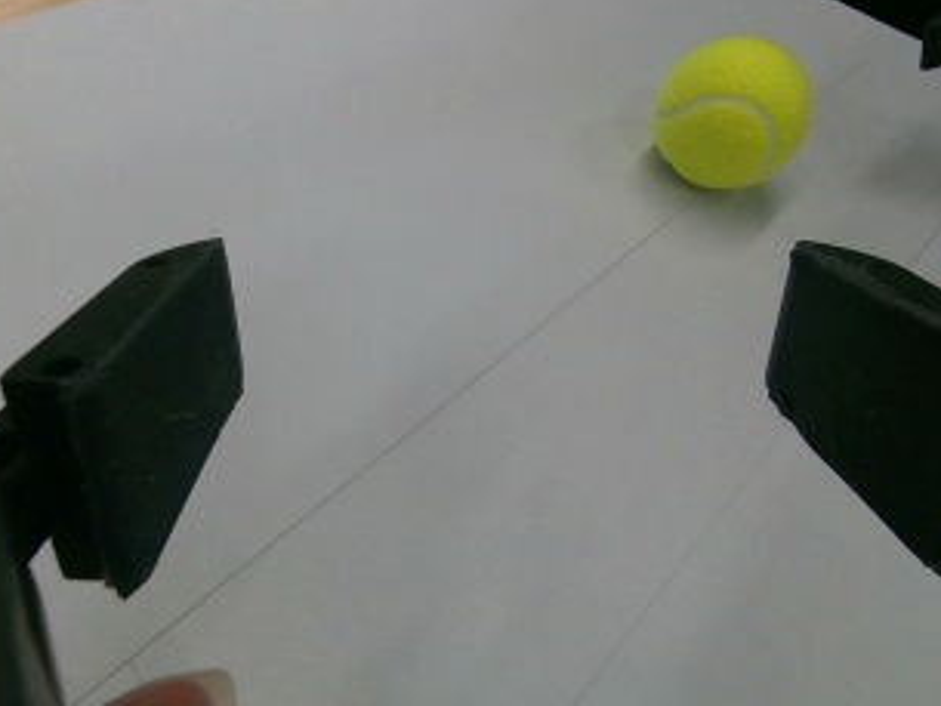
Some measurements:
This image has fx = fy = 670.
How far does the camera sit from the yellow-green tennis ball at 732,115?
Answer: 278 mm.
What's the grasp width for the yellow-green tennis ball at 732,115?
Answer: 64 mm.
